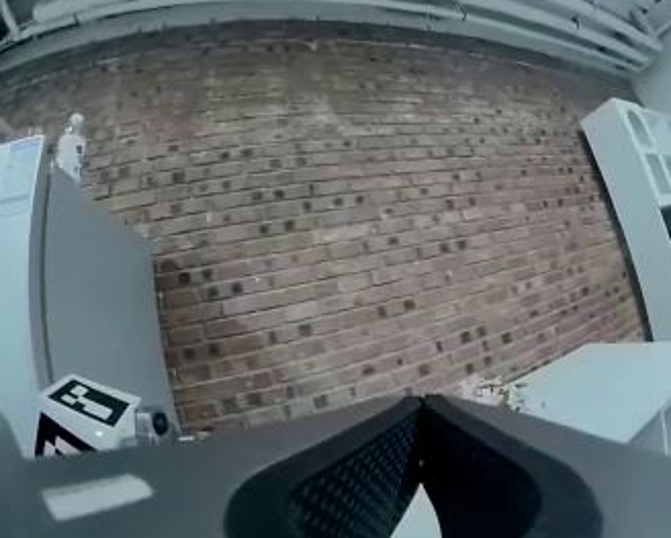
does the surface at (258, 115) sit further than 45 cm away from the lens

Yes

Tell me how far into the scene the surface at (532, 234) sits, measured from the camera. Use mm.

1147

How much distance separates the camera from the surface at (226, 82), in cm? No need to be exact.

114

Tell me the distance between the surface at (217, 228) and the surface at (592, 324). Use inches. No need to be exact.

63

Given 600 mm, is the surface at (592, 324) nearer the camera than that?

No

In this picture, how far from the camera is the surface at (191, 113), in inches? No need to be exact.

43

